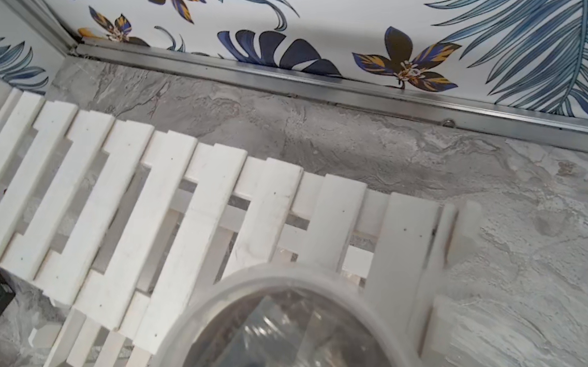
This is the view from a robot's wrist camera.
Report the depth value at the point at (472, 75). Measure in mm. Around 440 millimeters.
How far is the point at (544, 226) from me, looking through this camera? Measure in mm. Around 391 millimeters.
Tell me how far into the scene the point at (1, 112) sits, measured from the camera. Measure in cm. Around 22.4 centimeters.
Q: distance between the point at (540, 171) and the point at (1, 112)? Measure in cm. Around 51.2 centimeters.
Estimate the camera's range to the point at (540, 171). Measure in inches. Around 16.3 inches.
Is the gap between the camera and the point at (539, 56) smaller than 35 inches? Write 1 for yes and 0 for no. 1
